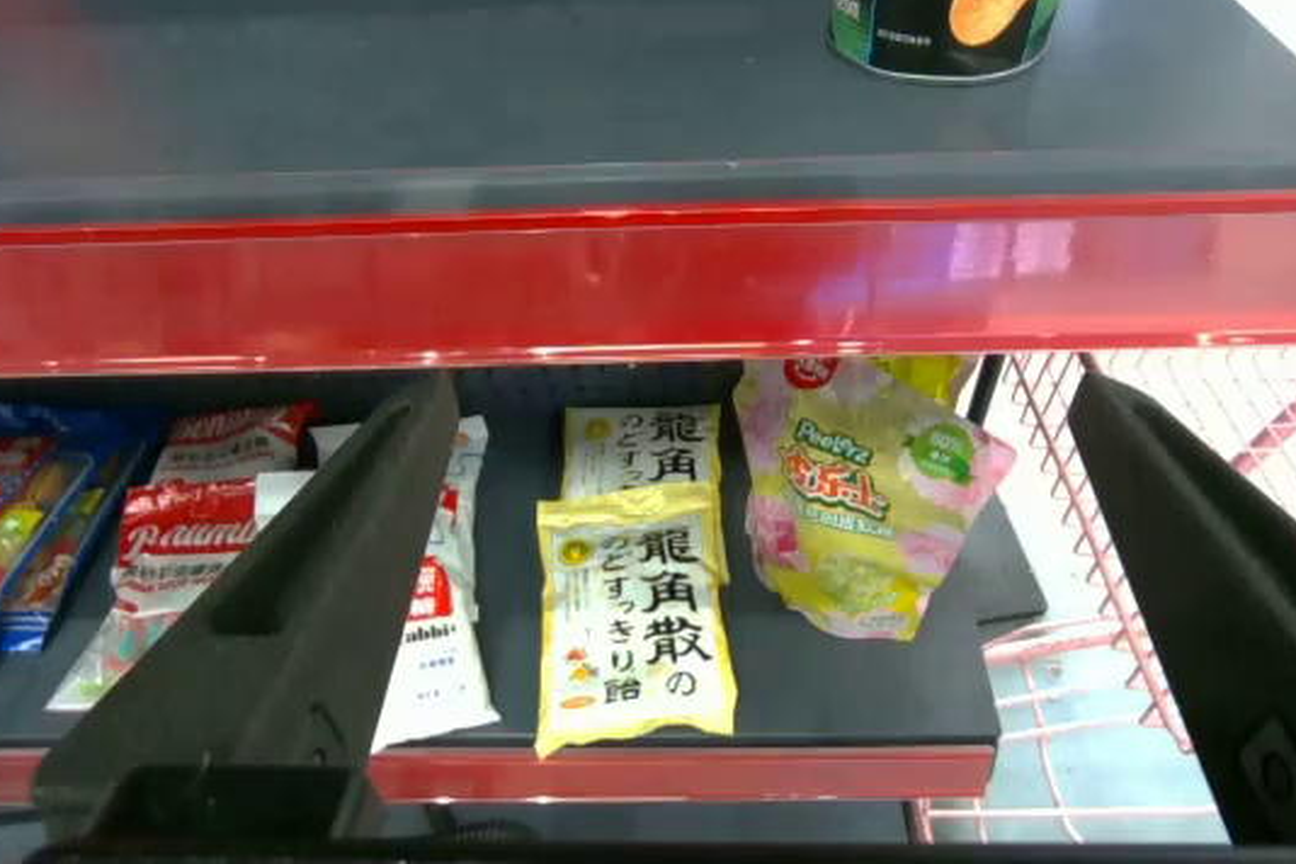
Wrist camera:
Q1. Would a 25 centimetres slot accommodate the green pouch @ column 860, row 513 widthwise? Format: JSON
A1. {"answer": true}

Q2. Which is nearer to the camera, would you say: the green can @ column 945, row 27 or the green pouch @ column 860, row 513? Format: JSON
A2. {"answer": "green can"}

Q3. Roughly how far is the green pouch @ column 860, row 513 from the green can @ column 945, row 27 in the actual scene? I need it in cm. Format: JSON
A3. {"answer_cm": 29.2}

